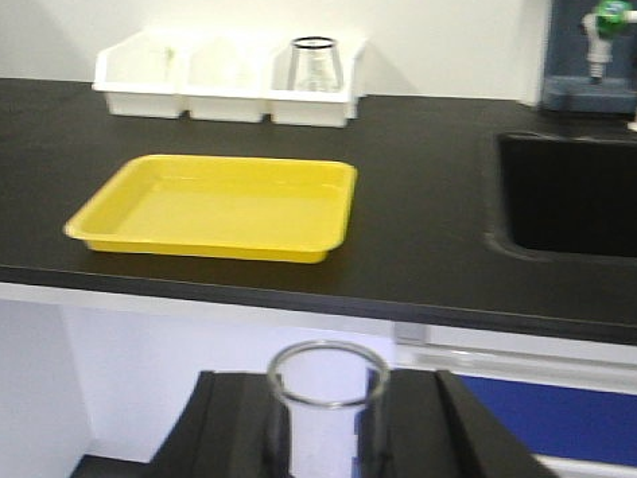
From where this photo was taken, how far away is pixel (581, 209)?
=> approximately 1.18 meters
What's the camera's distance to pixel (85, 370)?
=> approximately 1.40 meters
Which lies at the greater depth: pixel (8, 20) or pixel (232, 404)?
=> pixel (8, 20)
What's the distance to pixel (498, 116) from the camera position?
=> approximately 1.24 meters
